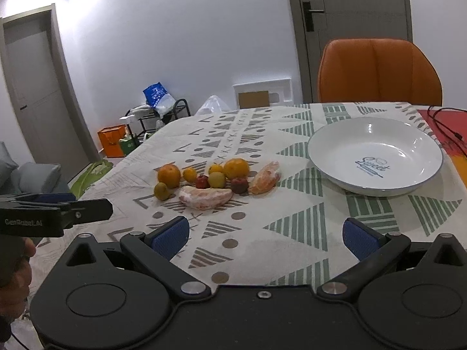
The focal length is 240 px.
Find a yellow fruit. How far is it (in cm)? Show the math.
Pixel: (235, 168)
Edge pixels: (223, 170), (249, 167)
Span in pixels = √((249 - 223)² + (170 - 167)²) = 26 px
Physical span ≈ 3.8 cm
Depth = focal length · physical span / span in pixels = 240 · 3.8 / 26 = 35.1 cm
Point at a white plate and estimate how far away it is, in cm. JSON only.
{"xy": [369, 155], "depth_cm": 36.1}
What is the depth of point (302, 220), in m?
0.277
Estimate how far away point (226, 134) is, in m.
0.526
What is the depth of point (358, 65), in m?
0.753
